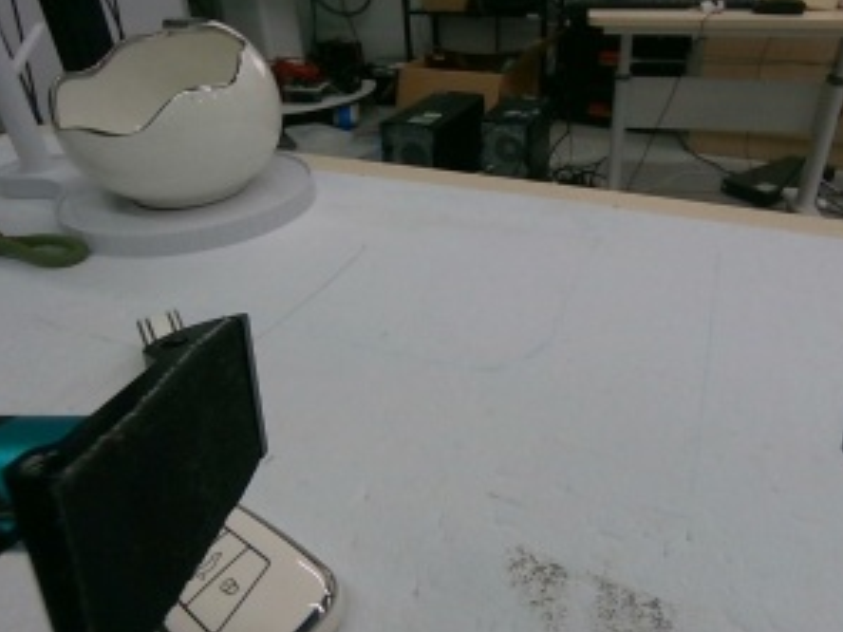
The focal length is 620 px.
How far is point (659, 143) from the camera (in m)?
2.545
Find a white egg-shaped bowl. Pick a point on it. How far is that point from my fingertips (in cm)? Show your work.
Where the fingertips would meet: pixel (536, 348), depth ≈ 11.2 cm
White egg-shaped bowl: pixel (166, 118), depth ≈ 34.7 cm
Ahead = object depth − fingertip depth = 34.7 − 11.2 = 23.5 cm
Right of the fingertips ≈ -18.9 cm
Down from the fingertips ≈ -11.6 cm
Distance = √(ahead² + right² + down²) = √(23.5² + (-18.9)² + (-11.6)²) = 32.3 cm
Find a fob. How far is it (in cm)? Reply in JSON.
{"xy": [257, 604], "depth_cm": 16.2}
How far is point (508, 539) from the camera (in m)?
0.197
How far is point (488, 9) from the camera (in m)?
2.802
